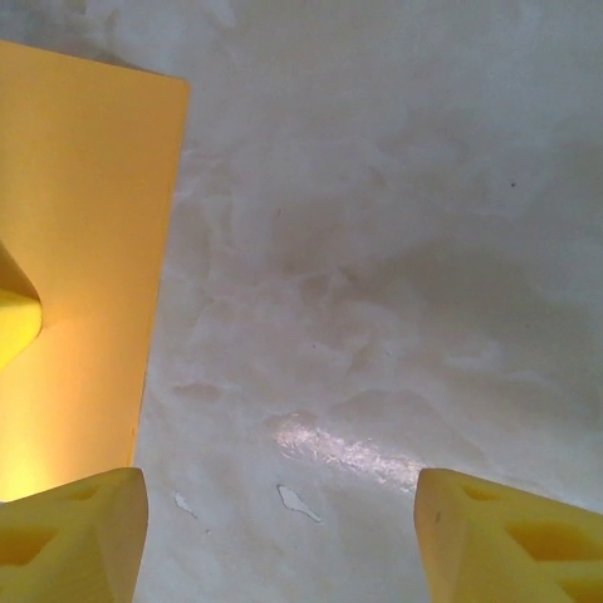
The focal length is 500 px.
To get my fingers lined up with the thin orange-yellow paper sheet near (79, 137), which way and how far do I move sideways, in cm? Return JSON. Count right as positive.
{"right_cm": -7.2}
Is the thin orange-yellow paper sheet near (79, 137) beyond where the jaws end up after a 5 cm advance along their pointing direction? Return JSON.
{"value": true}
